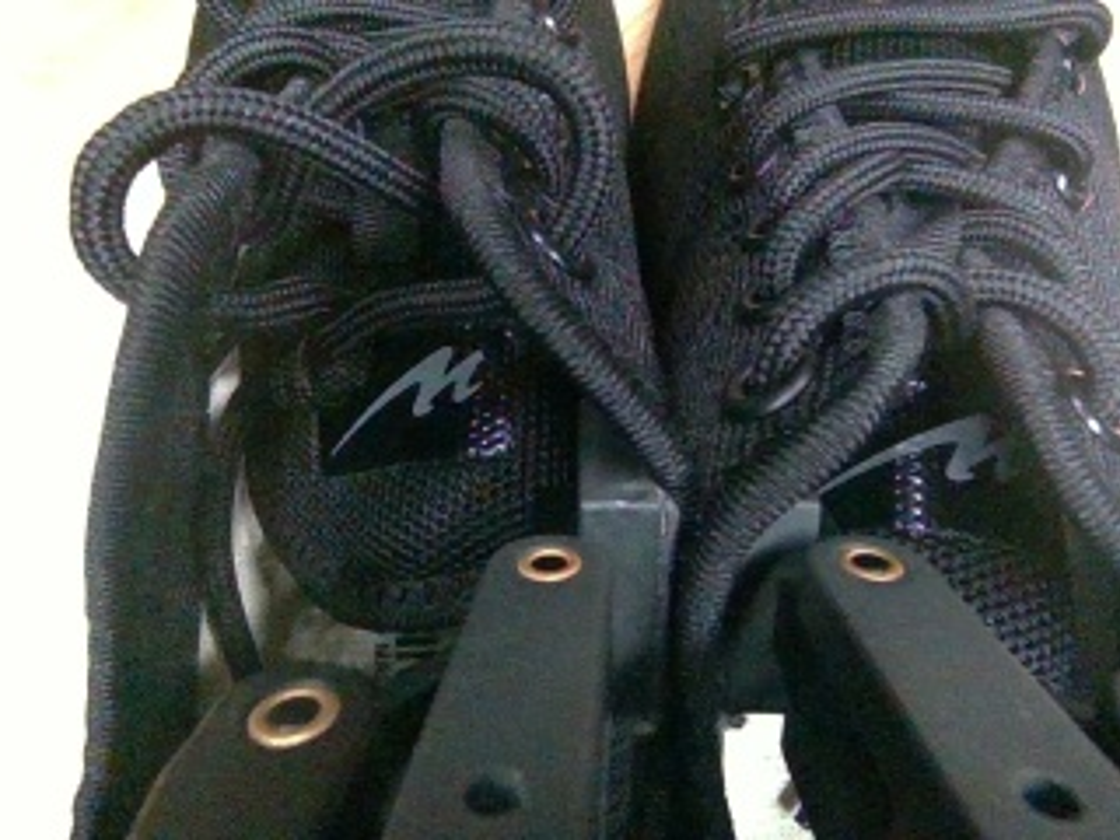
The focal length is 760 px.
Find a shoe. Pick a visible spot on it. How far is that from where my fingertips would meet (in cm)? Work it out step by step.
Where the fingertips would meet: pixel (659, 471), depth ≈ 11.4 cm
Shoe: pixel (376, 288), depth ≈ 9.9 cm
Ahead = object depth − fingertip depth = 9.9 − 11.4 = -1.5 cm
Right of the fingertips ≈ -3.8 cm
Down from the fingertips ≈ -2.5 cm
Distance = √(ahead² + right² + down²) = √((-1.5)² + (-3.8)² + (-2.5)²) = 4.8 cm
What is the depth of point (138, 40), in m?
0.189
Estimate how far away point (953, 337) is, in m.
0.090
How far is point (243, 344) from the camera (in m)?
0.098
